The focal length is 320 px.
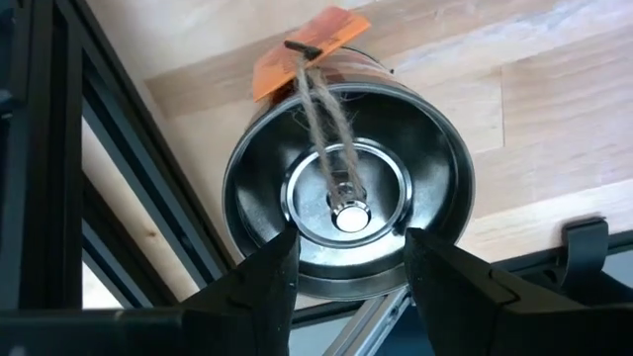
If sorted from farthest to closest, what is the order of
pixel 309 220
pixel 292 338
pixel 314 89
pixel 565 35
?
1. pixel 292 338
2. pixel 565 35
3. pixel 309 220
4. pixel 314 89

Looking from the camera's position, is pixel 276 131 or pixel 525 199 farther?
pixel 525 199

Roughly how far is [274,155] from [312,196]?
1.6 centimetres

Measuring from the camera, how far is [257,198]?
0.325ft

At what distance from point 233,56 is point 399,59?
0.277ft

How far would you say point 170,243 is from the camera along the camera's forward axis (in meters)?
0.197

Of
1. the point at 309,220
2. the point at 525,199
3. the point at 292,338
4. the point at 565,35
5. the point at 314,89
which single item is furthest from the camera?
the point at 292,338

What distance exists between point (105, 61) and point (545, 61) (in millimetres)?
223

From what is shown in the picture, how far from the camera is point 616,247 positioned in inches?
8.89

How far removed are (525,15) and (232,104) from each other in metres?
0.154

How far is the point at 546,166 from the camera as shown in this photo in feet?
0.639

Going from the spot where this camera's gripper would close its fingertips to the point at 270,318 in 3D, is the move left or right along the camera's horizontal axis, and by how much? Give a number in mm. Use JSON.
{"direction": "left", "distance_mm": 21}

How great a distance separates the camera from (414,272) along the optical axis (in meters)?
0.095

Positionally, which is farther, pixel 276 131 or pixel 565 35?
pixel 565 35

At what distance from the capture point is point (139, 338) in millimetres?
36

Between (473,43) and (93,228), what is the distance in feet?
0.775

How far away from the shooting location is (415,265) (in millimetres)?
94

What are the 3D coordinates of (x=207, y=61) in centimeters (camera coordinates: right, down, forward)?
(-5.7, -6.1, 16.3)

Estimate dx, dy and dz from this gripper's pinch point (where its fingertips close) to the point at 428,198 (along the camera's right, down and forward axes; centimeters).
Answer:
(2.4, -1.4, -1.0)

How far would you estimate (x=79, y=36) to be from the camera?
0.139 metres

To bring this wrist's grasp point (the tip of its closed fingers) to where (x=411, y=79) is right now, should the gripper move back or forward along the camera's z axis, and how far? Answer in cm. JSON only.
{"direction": "forward", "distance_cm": 5.9}

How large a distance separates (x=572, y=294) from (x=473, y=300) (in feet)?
0.766

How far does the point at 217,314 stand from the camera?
0.044 meters

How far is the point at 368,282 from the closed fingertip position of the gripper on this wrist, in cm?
1.9

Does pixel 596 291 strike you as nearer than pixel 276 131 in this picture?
No

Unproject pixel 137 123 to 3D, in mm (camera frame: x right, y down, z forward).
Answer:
(-94, -30, 165)

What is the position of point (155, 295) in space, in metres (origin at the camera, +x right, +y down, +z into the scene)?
(-0.115, 0.080, 0.223)
